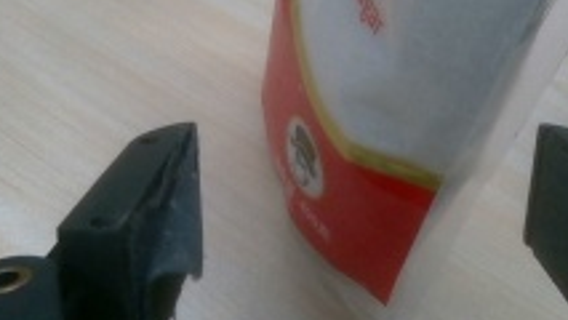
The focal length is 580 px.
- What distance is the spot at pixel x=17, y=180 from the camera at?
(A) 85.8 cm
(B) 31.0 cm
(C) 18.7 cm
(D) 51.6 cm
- C
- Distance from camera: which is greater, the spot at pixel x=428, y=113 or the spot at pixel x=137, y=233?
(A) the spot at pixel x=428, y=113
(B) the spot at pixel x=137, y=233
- A
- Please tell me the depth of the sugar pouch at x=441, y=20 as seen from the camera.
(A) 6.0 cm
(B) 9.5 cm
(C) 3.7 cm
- B
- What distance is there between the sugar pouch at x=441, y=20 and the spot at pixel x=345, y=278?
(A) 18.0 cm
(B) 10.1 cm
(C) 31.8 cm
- B
